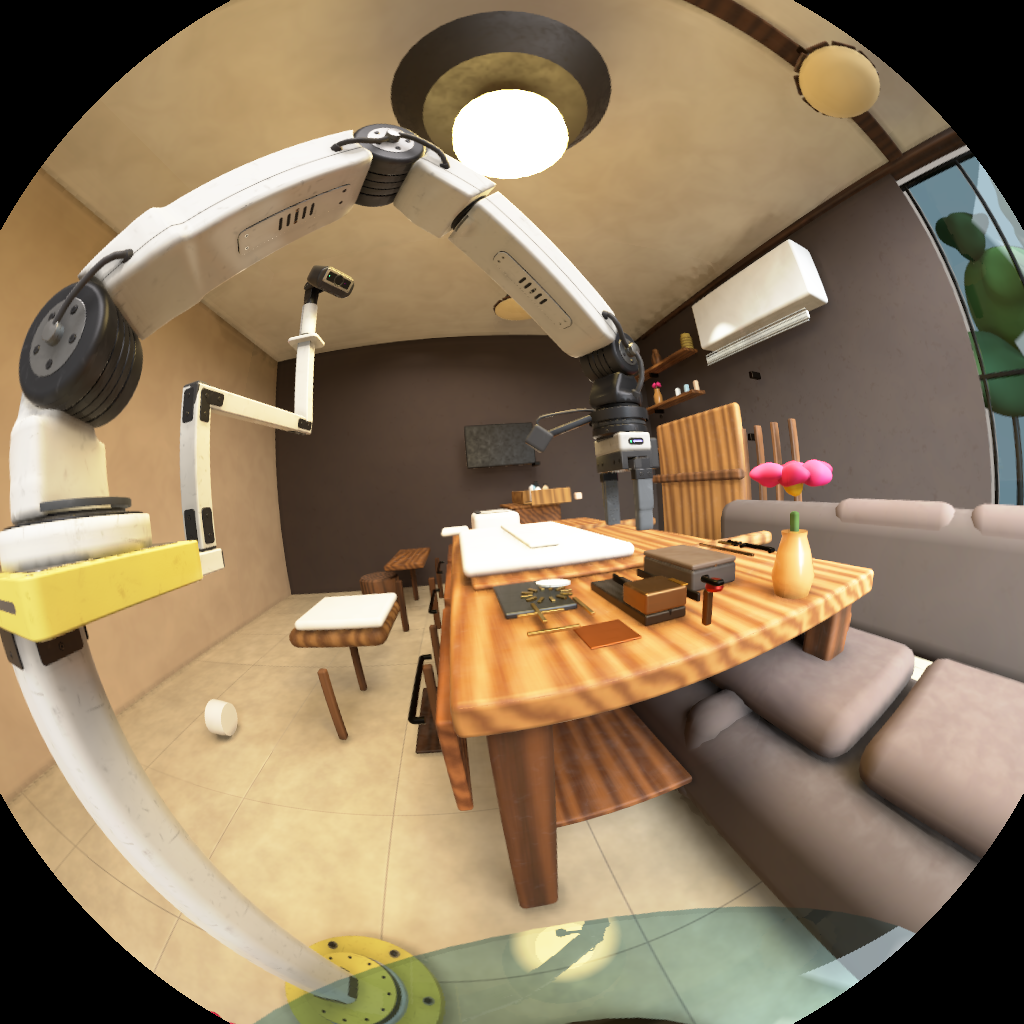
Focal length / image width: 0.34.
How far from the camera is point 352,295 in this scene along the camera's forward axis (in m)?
2.614

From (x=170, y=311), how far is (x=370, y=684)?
2053 millimetres

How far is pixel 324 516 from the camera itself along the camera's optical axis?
379.2cm

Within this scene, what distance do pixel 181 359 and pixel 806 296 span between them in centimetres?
468.2

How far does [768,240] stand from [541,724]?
356.3cm

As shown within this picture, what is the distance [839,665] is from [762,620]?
414mm

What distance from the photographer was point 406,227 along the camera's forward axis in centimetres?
185.8

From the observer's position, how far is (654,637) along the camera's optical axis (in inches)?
20.00

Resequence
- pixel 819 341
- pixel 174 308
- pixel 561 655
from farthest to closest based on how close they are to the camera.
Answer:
pixel 819 341, pixel 561 655, pixel 174 308

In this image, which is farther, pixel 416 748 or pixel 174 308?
pixel 416 748

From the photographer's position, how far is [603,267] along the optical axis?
101.47 inches

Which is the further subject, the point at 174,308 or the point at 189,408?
the point at 189,408

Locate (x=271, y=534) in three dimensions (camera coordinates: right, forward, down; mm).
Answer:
(-2801, 3437, 262)

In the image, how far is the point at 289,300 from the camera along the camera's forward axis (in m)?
2.382

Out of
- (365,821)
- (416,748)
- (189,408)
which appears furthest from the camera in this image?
(416,748)

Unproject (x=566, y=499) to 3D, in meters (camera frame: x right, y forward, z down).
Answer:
(0.480, 3.078, -0.110)

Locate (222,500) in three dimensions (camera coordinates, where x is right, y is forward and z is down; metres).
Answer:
(-2.685, 2.494, -0.107)

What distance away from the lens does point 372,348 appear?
3.779 meters

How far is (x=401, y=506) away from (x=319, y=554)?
1202mm

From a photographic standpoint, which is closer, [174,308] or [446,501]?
[174,308]

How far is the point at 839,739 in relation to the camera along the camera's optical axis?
36.4 cm

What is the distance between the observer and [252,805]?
2.319ft

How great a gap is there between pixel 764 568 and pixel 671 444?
168.5 centimetres
